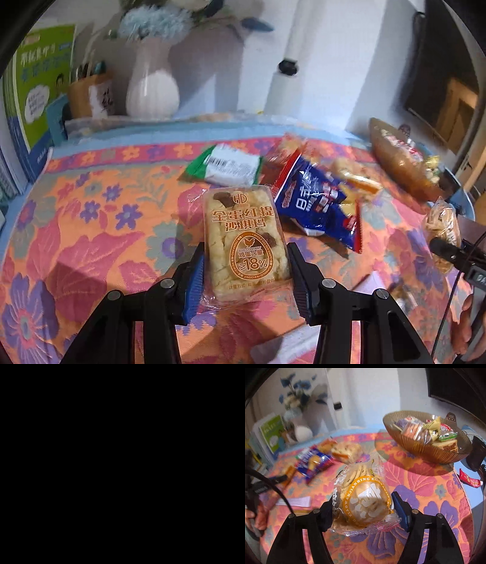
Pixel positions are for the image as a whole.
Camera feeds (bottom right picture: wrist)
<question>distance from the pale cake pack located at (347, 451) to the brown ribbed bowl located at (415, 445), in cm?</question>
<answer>14.3</answer>
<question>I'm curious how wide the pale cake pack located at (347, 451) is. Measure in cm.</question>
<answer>5.7</answer>
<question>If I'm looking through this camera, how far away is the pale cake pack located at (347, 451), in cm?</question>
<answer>20.6</answer>
